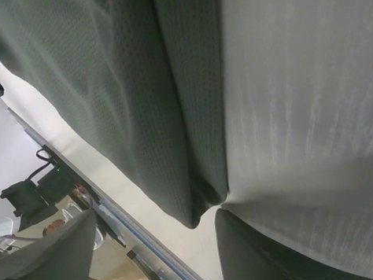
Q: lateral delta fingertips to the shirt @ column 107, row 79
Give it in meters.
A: left 0.016
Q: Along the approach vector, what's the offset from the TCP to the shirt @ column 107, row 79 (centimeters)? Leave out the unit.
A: 1.9
